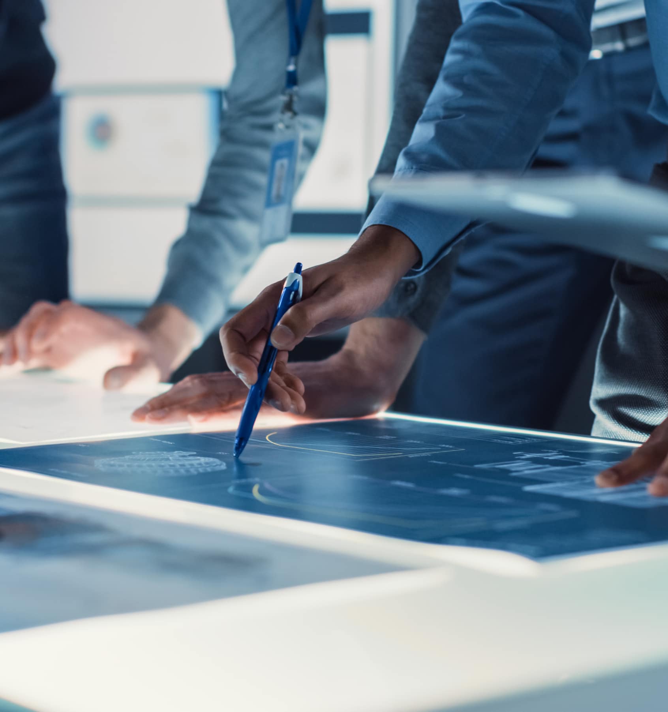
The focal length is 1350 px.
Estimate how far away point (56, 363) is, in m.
1.273
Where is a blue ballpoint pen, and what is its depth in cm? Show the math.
Pixel: (267, 361)
Edges: (235, 455), (300, 262)
Span in pixels = √((300 - 235)² + (455 - 262)²) = 204 px
Actual span ≈ 13.6 cm
Distance from the camera = focal length · actual span / span in pixels = 1350 · 13.6 / 204 = 90.0 cm
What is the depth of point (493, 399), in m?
1.407
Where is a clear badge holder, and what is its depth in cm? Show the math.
Pixel: (281, 175)
Edges: (273, 241), (293, 90)
Span in pixels = √((293 - 273)² + (241 - 90)²) = 152 px
Actual span ≈ 14.4 cm
Distance from the camera = focal length · actual span / span in pixels = 1350 · 14.4 / 152 = 127.9 cm
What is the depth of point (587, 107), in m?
1.302
